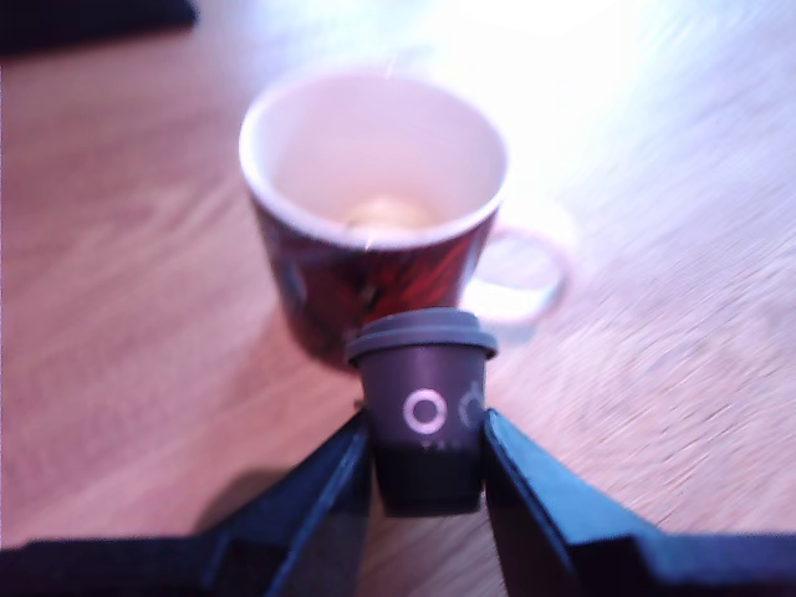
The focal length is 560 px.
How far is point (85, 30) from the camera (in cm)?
32.3
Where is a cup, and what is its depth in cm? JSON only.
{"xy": [374, 171], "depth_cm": 21.8}
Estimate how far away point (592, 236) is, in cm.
26.9
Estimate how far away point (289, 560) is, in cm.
7.6
